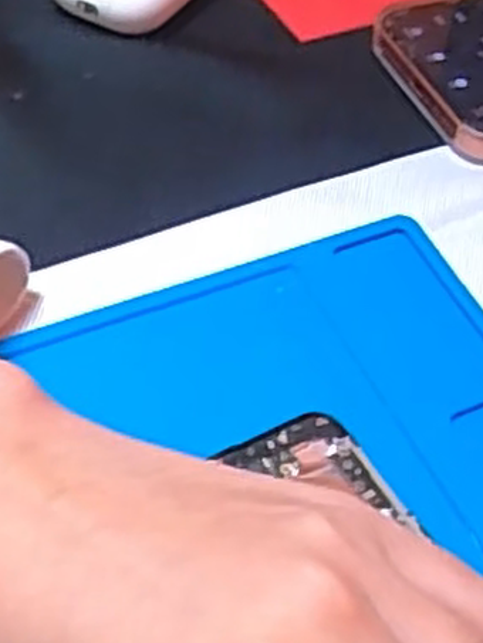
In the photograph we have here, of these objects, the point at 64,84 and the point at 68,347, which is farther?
the point at 64,84

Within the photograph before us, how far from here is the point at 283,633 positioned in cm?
16.2

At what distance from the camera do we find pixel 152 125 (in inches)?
13.23

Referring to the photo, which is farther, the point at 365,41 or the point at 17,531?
the point at 365,41

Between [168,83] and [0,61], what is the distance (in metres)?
0.06

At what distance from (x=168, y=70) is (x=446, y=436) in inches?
6.58

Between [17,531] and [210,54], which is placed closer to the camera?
[17,531]

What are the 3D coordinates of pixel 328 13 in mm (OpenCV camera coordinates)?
(34, -121, 400)

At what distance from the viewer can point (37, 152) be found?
1.069 ft

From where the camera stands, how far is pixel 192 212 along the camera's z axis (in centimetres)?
31.2

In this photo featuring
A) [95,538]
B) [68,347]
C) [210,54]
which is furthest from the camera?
[210,54]

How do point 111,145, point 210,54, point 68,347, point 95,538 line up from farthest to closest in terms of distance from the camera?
point 210,54
point 111,145
point 68,347
point 95,538

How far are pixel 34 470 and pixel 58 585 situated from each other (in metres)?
0.03

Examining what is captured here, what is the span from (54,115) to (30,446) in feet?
0.51

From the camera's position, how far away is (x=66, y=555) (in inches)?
7.49

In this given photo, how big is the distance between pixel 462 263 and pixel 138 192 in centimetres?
10.0

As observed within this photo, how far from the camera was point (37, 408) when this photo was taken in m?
0.22

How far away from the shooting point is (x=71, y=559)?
0.19 meters

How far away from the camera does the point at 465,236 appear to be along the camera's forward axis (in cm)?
31.5

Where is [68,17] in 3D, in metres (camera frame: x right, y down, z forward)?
(-0.061, -0.107, 0.369)

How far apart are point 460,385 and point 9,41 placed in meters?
0.20

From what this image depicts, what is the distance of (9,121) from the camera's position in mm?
334

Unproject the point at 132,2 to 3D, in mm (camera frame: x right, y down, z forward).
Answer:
(-38, -111, 362)
